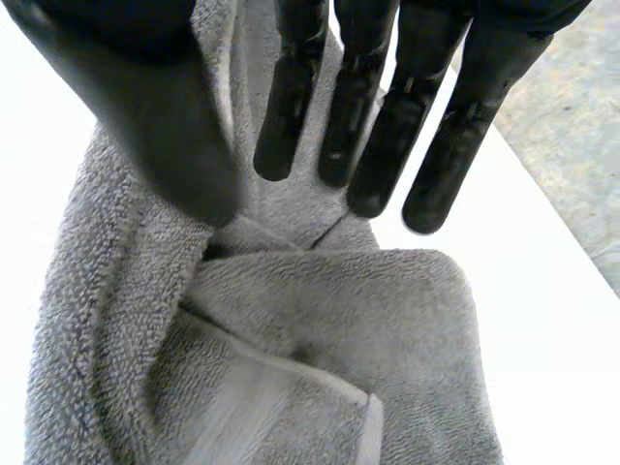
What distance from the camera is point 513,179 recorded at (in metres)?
0.597

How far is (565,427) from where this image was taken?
34.0 centimetres

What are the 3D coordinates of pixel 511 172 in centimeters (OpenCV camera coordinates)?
(32.8, -9.0, 60.8)

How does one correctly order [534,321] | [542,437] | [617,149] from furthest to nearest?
1. [617,149]
2. [534,321]
3. [542,437]

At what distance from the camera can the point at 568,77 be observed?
591mm

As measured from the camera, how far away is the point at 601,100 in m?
0.549

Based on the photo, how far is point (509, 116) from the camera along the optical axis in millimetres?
674

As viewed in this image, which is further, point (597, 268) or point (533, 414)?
point (597, 268)

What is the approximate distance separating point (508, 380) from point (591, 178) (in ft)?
1.218

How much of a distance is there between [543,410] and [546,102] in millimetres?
496

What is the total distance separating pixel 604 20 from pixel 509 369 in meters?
0.539

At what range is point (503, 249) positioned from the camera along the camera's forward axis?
473 mm

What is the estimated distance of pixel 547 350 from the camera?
1.285 ft

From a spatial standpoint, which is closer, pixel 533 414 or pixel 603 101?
pixel 533 414

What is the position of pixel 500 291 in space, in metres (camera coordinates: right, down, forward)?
(0.215, 0.069, 0.421)

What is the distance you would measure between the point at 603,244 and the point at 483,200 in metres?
0.182

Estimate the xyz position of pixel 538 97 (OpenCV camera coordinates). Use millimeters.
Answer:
(386, -220, 630)

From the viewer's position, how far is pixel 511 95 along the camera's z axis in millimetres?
672

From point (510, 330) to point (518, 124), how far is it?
42.2 centimetres

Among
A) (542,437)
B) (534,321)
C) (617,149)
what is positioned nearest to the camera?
(542,437)

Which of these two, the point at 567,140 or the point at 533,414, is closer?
the point at 533,414

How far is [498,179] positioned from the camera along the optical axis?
0.577 meters

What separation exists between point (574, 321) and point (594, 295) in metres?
0.079
